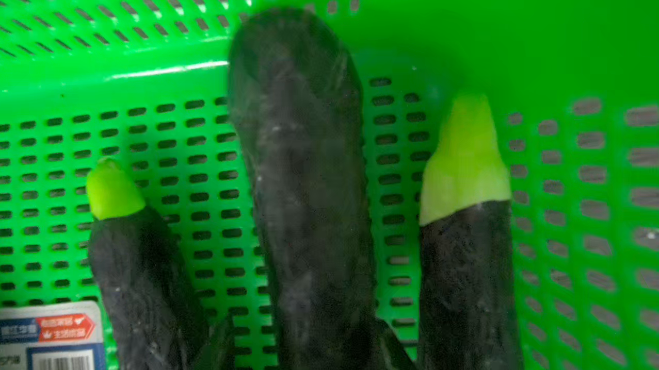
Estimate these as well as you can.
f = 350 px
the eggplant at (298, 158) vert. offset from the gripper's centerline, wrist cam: up by 4.7cm
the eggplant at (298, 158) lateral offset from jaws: left by 0.3cm
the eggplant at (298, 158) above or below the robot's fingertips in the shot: above
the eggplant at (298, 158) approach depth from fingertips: 0.9cm
